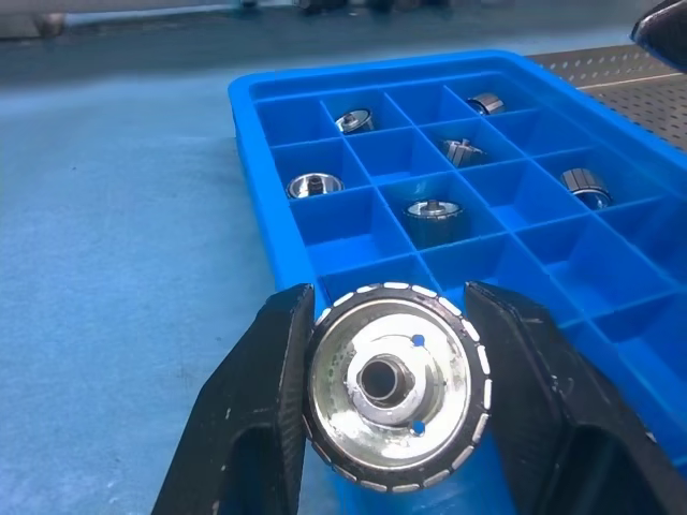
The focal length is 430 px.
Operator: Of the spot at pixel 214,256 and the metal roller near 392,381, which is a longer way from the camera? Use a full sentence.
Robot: When the spot at pixel 214,256 and the metal roller near 392,381 are compared by camera distance, the farther is the spot at pixel 214,256.
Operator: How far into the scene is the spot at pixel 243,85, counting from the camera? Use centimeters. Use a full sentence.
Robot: The spot at pixel 243,85 is at a depth of 29.0 cm.
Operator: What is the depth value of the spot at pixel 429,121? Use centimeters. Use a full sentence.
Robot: Relative to the camera, the spot at pixel 429,121 sits at a depth of 34.0 cm.
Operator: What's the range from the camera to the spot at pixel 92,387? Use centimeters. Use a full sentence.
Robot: In camera coordinates, the spot at pixel 92,387 has a depth of 19.0 cm.
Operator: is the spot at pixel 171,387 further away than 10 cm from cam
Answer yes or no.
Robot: yes
